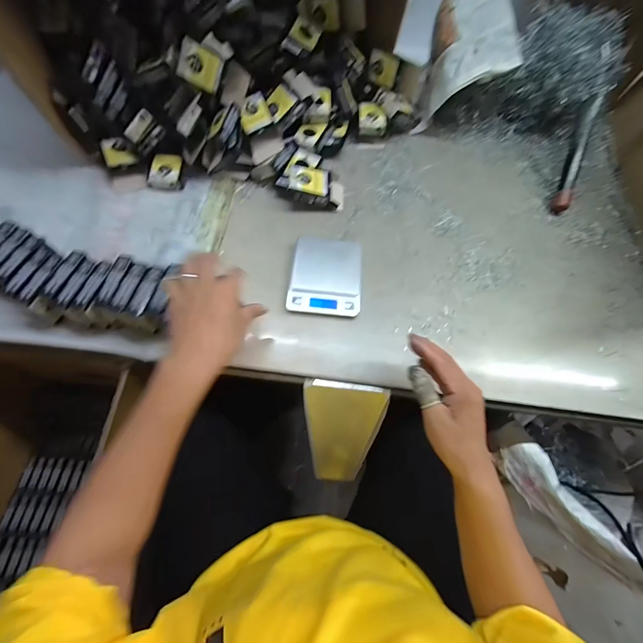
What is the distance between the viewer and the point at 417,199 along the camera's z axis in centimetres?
55.4

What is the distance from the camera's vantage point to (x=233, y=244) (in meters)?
0.492

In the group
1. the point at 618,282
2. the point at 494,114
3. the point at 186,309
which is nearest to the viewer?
the point at 186,309

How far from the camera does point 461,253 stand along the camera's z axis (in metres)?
0.517

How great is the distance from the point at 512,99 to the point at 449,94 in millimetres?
165

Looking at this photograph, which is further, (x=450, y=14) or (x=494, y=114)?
(x=494, y=114)

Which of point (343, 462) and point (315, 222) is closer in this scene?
point (343, 462)

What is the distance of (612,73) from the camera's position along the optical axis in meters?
0.534

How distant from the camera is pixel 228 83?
0.481 metres

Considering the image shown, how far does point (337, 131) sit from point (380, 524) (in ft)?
2.315

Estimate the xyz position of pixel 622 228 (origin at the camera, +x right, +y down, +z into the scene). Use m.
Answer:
(0.543, -0.167, 0.555)

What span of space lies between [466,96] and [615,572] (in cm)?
85.0

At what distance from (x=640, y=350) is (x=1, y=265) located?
2.943 feet

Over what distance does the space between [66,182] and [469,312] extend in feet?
2.283

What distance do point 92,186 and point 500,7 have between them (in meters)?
0.756

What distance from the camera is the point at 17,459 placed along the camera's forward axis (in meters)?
0.634

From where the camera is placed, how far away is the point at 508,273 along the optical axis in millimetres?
503

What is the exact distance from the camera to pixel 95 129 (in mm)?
510

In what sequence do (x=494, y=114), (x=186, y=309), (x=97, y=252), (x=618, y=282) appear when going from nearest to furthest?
(x=186, y=309) → (x=97, y=252) → (x=618, y=282) → (x=494, y=114)

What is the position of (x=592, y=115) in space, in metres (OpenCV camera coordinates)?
(0.478, -0.364, 0.543)

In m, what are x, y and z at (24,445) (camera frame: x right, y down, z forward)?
(-0.622, 0.259, 0.646)

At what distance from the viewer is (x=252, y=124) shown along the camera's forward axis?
0.509m
